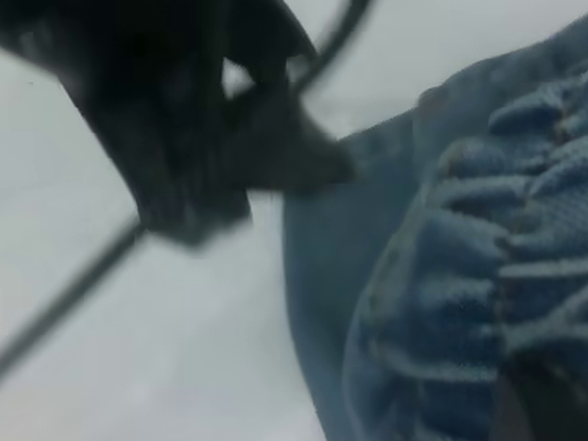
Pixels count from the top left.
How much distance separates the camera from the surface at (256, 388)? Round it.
44 cm

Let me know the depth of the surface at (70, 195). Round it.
53 cm

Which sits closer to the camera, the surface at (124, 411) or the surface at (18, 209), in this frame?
the surface at (124, 411)

